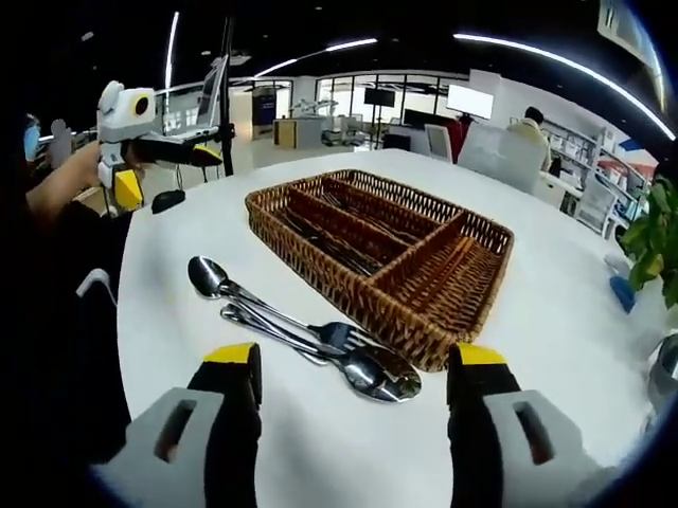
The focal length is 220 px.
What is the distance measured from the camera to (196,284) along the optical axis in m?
0.206

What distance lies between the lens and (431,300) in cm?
22.9

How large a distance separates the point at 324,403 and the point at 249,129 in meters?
6.358

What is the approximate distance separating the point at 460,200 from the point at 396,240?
36.3cm

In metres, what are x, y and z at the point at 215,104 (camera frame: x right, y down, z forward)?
(-0.405, -0.427, 0.475)

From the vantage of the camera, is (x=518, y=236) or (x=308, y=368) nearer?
(x=308, y=368)

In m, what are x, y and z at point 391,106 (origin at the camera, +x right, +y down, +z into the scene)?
(0.729, -2.565, 3.457)

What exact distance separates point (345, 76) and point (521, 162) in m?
5.956

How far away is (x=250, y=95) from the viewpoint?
449.2cm

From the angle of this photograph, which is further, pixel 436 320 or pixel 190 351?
pixel 436 320

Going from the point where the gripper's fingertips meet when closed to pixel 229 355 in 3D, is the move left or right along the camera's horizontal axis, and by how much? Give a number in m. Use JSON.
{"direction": "left", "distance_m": 0.070}

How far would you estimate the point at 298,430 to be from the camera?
0.114 meters

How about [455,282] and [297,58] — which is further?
[297,58]

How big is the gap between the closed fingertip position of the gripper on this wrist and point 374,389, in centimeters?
5.7

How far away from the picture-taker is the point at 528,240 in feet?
1.235

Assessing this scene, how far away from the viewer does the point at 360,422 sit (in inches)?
4.92

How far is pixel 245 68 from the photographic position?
392.3 centimetres

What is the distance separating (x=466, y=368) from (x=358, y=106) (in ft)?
20.480

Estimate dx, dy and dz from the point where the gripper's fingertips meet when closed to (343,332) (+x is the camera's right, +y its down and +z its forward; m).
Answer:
(-0.018, 0.018, 0.054)

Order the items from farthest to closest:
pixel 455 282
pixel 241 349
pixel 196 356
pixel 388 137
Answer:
1. pixel 388 137
2. pixel 455 282
3. pixel 196 356
4. pixel 241 349

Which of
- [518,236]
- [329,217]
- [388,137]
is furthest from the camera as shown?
[388,137]

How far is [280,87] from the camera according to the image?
4.894 meters

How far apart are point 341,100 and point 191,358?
6565 millimetres

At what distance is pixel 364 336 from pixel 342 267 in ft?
0.208

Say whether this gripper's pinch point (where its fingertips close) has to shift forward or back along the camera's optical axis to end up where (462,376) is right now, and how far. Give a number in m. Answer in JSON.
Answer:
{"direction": "back", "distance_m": 0.055}

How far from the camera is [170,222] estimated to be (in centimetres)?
34.3

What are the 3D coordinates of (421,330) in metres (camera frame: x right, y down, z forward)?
(0.051, 0.061, 0.150)
